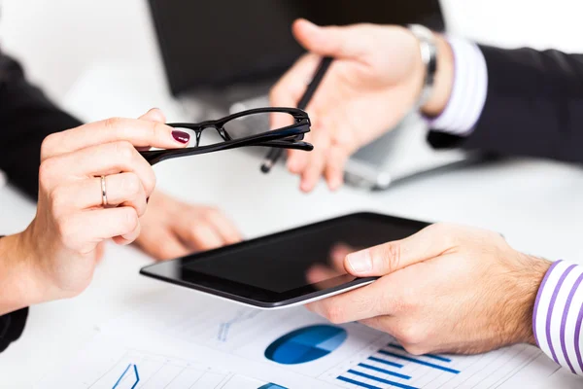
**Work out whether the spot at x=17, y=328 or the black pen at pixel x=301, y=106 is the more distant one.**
the black pen at pixel x=301, y=106

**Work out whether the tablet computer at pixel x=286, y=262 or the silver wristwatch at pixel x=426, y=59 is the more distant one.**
the silver wristwatch

